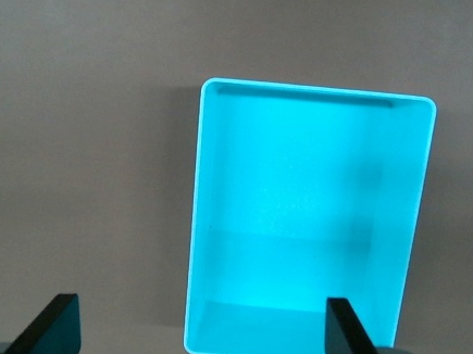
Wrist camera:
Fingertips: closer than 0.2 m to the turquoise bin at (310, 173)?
no
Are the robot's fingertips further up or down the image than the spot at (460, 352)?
up
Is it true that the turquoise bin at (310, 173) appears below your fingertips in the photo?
no
